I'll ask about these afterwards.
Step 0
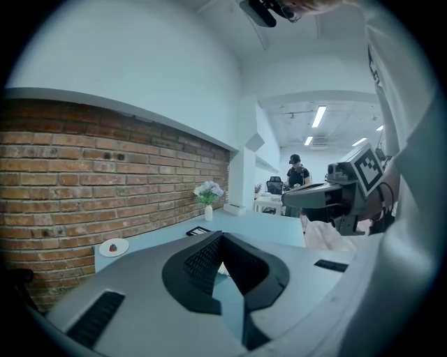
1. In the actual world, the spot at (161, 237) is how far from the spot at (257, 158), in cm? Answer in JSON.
{"estimate_cm": 193.8}
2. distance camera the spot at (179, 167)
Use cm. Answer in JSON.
{"estimate_cm": 71.2}
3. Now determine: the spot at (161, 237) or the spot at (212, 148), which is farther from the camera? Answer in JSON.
{"estimate": "spot at (212, 148)"}
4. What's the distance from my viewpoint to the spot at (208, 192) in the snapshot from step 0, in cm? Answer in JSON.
{"estimate_cm": 75.5}
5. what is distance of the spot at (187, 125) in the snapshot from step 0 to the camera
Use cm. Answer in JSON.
{"estimate_cm": 58.8}
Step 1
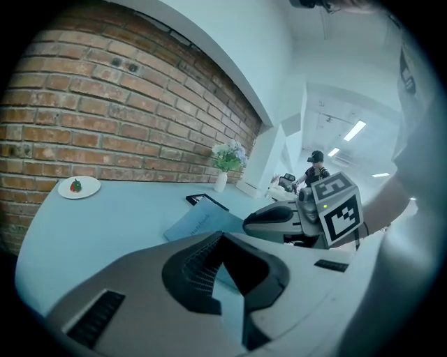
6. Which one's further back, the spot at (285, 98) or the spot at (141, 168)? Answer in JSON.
{"estimate": "spot at (285, 98)"}
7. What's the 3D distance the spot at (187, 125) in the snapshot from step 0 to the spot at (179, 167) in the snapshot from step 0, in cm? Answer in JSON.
{"estimate_cm": 29.7}
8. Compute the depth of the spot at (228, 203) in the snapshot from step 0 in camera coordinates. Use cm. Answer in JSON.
{"estimate_cm": 108.0}
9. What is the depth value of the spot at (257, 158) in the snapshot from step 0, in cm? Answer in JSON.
{"estimate_cm": 198.6}
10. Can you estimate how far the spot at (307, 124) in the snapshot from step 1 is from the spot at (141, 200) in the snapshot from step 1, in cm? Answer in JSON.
{"estimate_cm": 454.3}
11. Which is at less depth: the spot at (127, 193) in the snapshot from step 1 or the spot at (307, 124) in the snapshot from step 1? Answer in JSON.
{"estimate": "spot at (127, 193) in the snapshot from step 1"}
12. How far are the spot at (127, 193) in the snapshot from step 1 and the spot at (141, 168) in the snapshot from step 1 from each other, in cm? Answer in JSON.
{"estimate_cm": 13.6}
